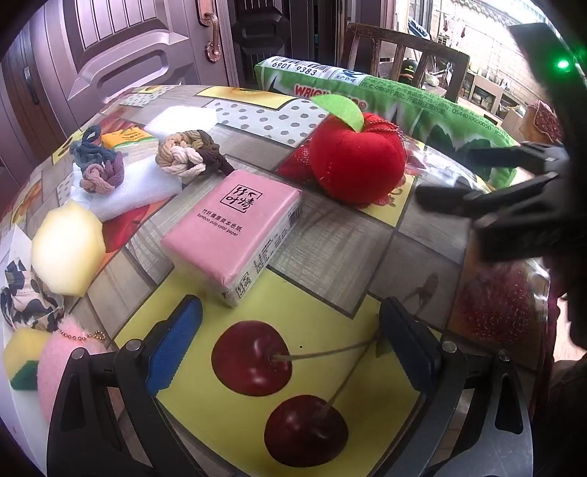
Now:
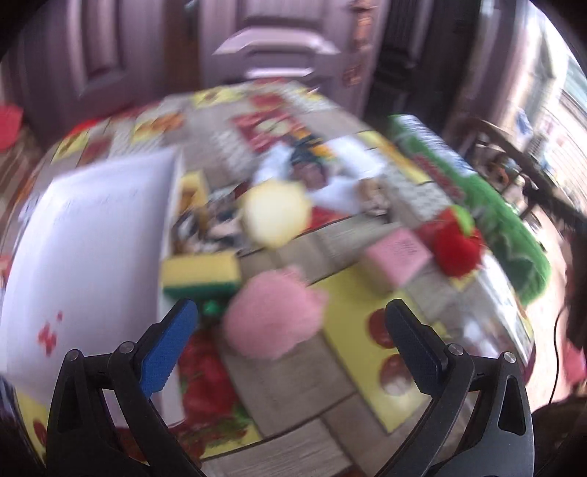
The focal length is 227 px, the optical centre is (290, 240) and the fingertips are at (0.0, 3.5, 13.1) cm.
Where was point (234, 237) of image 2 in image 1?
[49, 299]
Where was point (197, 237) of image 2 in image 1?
[15, 316]
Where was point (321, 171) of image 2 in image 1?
[109, 164]
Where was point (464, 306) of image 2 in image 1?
[413, 244]
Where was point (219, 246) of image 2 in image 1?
[35, 316]
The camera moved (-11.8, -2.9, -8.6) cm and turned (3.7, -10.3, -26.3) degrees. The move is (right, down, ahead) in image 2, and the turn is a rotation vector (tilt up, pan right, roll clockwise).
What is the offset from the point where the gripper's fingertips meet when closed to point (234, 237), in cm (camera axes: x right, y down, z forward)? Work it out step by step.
Same point in image 1: (49, 299)
Lens distortion: too large to triangulate
Depth by eye ~ 19.4 cm
Right of the camera = (x - centre x) * depth / focal length = (234 - 290) * 19.4 / 227 = -4.8 cm
Down from the camera = (y - centre y) * depth / focal length = (237 - 240) * 19.4 / 227 = -0.3 cm
From the fingertips = (right, down, depth) - fingertips = (-4.8, -0.3, 19.4) - (0.0, 3.5, 13.1) = (-4.8, -3.8, 6.3) cm
If I closed now, would that point be between the fingertips? no
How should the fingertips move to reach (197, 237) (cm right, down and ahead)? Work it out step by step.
Same point in image 1: (15, 316)
Lens distortion: too large to triangulate
Depth by eye ~ 18.0 cm
Right of the camera ~ -7.8 cm
Down from the camera ~ -0.2 cm
From the fingertips = (right, down, depth) - fingertips = (-7.8, -0.2, 18.0) - (0.0, 3.5, 13.1) = (-7.8, -3.7, 4.9) cm
If I closed now, would that point be between the fingertips? no
